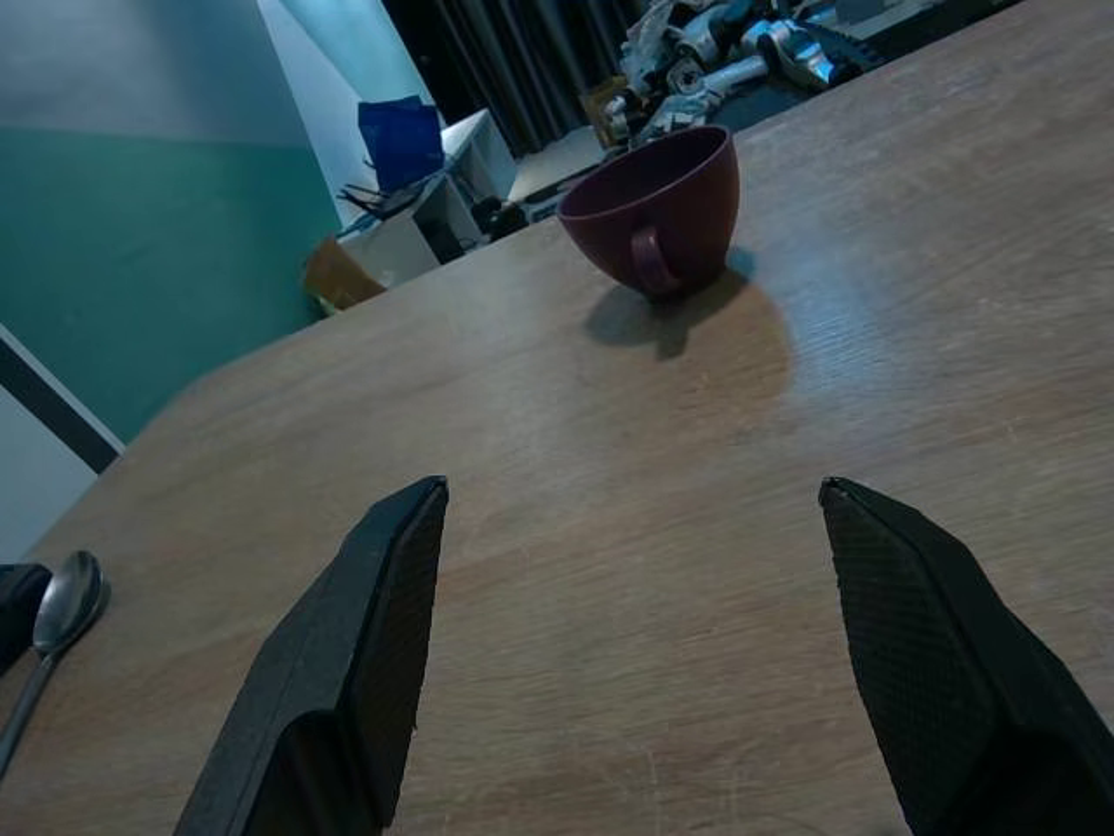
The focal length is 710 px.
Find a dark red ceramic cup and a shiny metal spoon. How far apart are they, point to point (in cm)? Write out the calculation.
Dark red ceramic cup: pixel (651, 216), depth ≈ 33.2 cm
Shiny metal spoon: pixel (75, 596), depth ≈ 38.5 cm
Gap across the image ≈ 36.1 cm
Depth gap = 38.5 − 33.2 = 5.3 cm
Total distance = √(gap across the image² + depth gap²) = √(36.1² + 5.3²) = 36.5 cm
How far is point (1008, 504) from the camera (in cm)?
18.6
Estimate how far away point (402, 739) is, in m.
0.082
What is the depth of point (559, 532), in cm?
26.7
